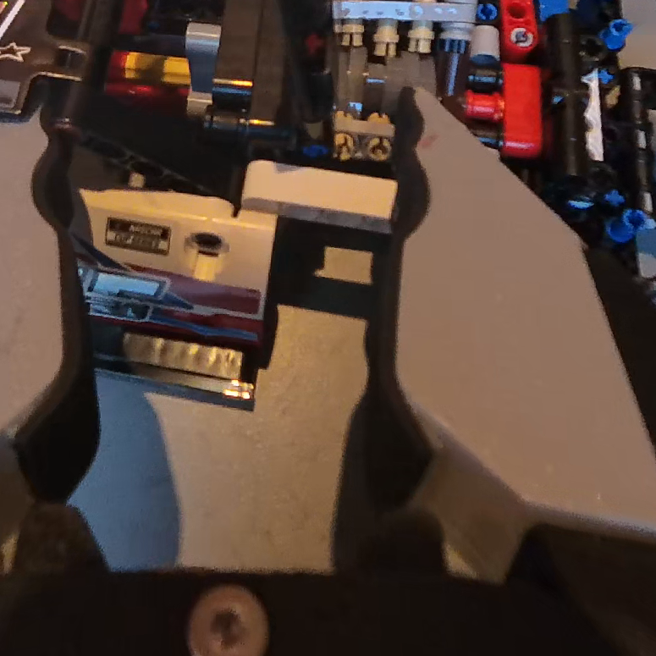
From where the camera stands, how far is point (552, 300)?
0.291 ft

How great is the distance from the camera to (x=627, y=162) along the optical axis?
0.527 feet

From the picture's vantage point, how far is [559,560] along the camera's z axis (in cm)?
6.8

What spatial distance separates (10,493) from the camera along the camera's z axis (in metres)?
0.070

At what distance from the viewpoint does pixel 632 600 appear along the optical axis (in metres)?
0.066

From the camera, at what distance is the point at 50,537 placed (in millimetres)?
62
